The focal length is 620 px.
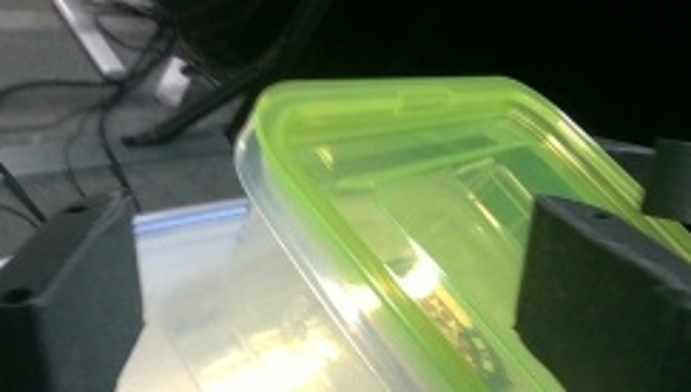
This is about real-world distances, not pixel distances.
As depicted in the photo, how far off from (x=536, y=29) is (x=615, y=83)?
199mm

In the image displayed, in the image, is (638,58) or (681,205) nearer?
(681,205)

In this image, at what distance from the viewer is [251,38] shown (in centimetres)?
185.8

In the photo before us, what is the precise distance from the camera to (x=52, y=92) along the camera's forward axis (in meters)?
1.519

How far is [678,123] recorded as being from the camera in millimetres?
1249

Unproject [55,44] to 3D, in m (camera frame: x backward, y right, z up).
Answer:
(-1.659, -0.794, 0.416)

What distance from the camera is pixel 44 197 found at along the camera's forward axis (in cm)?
126.6

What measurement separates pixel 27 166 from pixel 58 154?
92 millimetres

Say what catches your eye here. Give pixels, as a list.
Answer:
- green lid (481, 294)

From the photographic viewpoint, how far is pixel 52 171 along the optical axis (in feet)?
4.363

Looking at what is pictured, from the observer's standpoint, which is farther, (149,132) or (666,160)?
(149,132)

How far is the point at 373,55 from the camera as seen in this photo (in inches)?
61.91

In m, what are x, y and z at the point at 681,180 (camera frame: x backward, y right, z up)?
(-0.196, 0.100, 0.004)

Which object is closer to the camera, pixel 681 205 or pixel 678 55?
pixel 681 205

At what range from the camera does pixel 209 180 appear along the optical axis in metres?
1.625

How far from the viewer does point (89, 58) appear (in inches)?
66.99

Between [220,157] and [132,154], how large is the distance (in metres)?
0.273

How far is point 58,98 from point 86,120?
0.091m
